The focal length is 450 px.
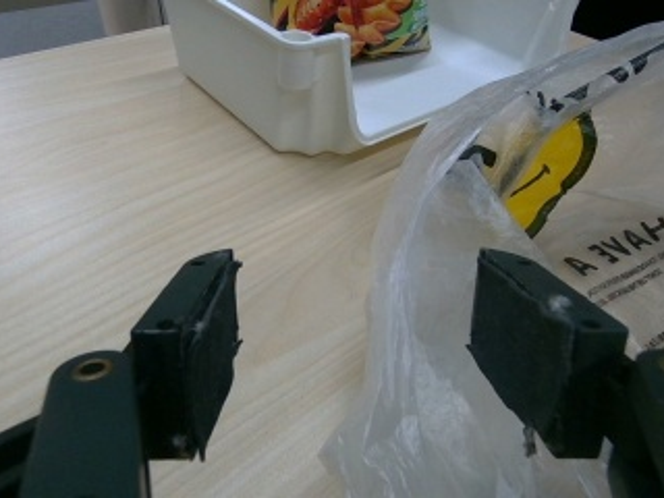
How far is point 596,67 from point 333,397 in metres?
0.173

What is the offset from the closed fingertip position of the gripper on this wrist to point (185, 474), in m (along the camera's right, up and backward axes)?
(-0.058, -0.071, -0.041)

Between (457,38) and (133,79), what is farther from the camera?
(457,38)

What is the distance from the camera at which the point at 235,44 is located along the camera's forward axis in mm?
263

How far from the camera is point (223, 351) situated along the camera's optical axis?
8.9 cm

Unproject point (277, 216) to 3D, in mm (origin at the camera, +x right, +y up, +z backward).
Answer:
(-31, 18, -251)

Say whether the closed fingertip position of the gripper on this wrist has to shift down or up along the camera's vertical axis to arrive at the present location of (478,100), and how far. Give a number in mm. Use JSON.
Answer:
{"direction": "up", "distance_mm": 69}

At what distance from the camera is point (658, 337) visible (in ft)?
0.699

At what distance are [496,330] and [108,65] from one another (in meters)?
0.384

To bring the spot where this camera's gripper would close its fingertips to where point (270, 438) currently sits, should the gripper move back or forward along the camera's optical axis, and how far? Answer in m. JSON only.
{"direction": "forward", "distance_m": 0.053}

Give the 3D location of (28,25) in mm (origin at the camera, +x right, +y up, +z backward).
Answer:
(-1201, 882, -1734)

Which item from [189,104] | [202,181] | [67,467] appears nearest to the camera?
[67,467]

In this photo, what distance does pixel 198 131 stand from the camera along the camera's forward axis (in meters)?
0.304

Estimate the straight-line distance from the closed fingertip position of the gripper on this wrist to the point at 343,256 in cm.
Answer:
12.1

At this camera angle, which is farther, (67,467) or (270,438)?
(270,438)

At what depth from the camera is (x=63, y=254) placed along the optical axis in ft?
0.717

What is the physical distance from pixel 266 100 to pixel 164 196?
0.267 feet

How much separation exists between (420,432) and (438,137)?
109 mm

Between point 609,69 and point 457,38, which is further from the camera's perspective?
point 457,38

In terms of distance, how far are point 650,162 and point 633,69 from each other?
0.232 feet

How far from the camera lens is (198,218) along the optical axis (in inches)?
9.63

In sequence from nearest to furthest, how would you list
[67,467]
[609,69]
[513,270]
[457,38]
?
[67,467] < [513,270] < [609,69] < [457,38]

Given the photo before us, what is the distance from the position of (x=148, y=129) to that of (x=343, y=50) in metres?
0.150

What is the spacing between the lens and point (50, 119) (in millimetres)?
300

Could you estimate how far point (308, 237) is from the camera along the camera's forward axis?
0.242 metres

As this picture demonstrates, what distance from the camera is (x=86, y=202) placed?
246 millimetres

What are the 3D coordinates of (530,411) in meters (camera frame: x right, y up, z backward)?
(0.035, -0.029, -0.081)
